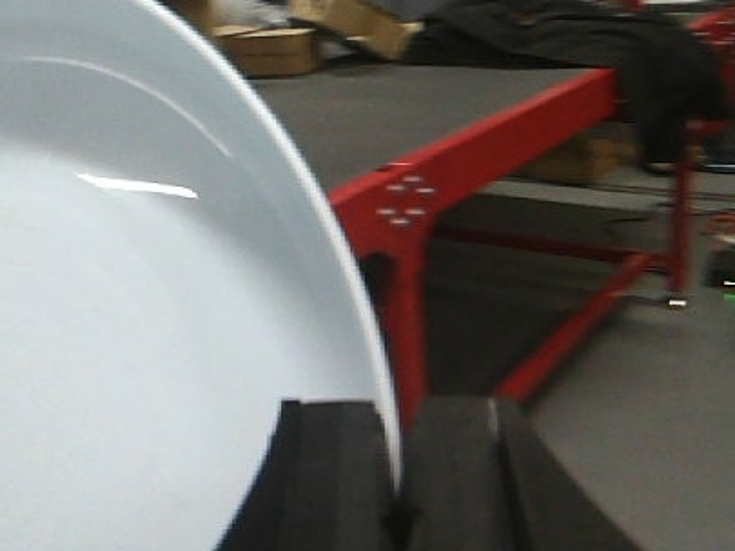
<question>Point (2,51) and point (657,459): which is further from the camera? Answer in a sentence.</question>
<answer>Point (657,459) is the more distant one.</answer>
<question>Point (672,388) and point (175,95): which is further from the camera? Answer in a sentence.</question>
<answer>Point (672,388) is the more distant one.</answer>
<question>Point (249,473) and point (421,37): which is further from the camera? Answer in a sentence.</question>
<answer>Point (421,37) is the more distant one.</answer>
